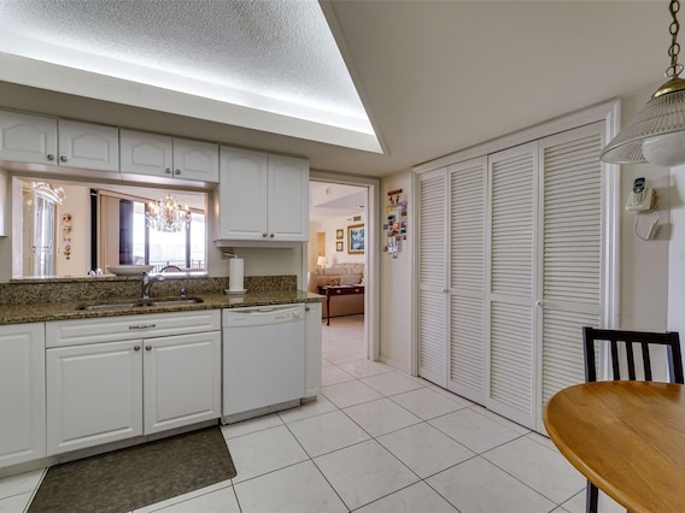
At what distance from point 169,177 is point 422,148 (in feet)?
6.70

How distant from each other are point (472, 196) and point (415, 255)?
0.83m

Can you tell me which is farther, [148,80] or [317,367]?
[317,367]

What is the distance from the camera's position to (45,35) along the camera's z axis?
1.67 metres

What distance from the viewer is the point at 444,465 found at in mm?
1881

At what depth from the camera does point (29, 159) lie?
6.30ft

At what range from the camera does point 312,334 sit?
8.77ft

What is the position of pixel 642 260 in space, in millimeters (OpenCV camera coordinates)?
(1628, 22, 1755)

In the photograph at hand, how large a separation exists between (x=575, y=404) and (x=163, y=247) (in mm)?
2940

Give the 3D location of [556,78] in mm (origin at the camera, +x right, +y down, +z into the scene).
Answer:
(1112, -926, 1671)

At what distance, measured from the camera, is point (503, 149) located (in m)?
2.48

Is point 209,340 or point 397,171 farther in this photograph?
point 397,171

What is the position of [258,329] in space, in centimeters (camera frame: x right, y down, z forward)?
(-63, 55, 238)

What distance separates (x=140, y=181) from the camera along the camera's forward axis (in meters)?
2.50

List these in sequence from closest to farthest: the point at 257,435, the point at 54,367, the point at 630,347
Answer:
the point at 630,347
the point at 54,367
the point at 257,435

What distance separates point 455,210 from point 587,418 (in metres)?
2.14

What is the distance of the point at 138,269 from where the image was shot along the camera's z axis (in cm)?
237

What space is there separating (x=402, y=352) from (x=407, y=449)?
1454 millimetres

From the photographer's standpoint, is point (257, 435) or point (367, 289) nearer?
point (257, 435)

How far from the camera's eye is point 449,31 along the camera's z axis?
4.57 feet

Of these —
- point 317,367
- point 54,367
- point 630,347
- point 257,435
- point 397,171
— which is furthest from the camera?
point 397,171

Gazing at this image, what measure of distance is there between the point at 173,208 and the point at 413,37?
2.31 metres

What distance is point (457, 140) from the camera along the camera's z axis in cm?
255
